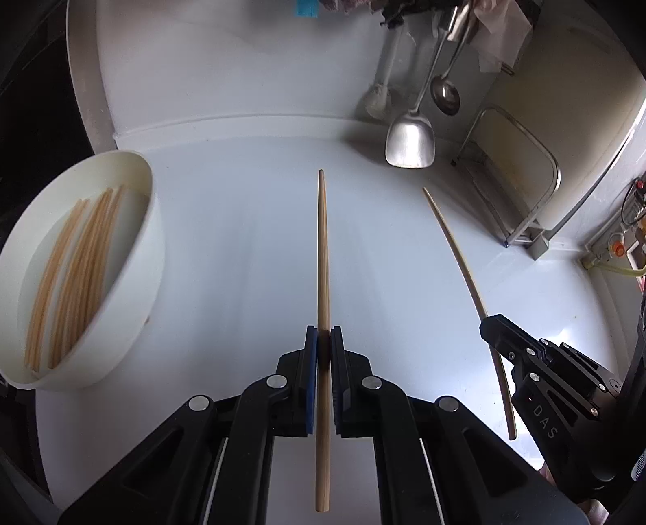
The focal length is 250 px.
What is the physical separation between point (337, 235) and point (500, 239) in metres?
0.28

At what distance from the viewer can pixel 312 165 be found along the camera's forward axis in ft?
1.15

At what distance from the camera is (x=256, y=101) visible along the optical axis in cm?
33.9

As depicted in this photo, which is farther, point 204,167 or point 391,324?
point 204,167

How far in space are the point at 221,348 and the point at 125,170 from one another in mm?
252

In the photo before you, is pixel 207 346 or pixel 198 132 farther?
pixel 198 132

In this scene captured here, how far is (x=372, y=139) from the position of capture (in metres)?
0.41

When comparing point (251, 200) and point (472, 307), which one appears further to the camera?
point (251, 200)

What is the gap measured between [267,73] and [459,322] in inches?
17.18

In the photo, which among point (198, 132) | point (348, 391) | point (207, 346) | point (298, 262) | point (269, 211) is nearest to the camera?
point (348, 391)

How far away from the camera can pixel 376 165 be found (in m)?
0.38

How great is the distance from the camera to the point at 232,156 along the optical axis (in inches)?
13.43

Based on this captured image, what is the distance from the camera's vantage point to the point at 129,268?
0.14 meters

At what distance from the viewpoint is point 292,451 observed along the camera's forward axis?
6.10 inches

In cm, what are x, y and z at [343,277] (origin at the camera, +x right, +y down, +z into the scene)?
(2.1, 1.5, 25.2)

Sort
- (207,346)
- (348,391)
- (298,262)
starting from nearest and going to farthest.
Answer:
(348,391) < (207,346) < (298,262)

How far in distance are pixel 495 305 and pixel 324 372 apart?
26.7cm

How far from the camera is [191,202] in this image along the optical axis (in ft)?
0.92

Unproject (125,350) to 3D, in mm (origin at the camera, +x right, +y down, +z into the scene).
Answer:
(-171, 74, 157)

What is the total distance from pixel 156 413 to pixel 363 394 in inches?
7.53

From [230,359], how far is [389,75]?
0.44 meters

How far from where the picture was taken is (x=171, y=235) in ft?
0.82

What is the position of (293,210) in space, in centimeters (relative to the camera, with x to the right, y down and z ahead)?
(-3.5, -6.3, 29.4)
